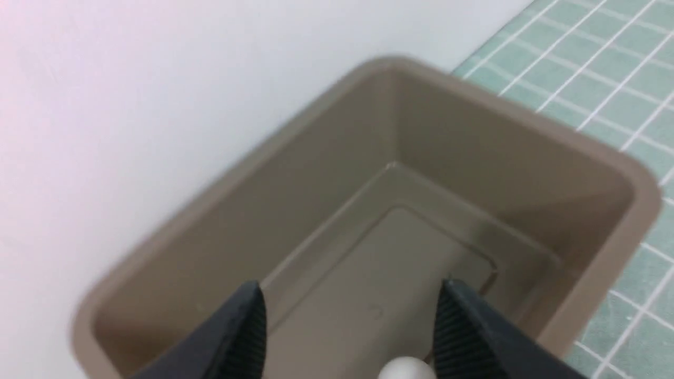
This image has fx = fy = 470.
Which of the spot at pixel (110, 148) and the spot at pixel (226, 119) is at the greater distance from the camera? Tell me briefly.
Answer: That would be the spot at pixel (226, 119).
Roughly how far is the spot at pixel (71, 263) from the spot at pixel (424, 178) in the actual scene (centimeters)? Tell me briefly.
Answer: approx 26.8 centimeters
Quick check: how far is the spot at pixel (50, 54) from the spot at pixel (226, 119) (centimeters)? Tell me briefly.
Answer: Approximately 10.7 centimeters.
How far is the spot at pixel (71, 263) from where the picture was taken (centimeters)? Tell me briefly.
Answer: It's roughly 27.7 centimeters from the lens.
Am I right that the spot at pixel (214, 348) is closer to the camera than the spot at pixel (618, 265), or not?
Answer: Yes.
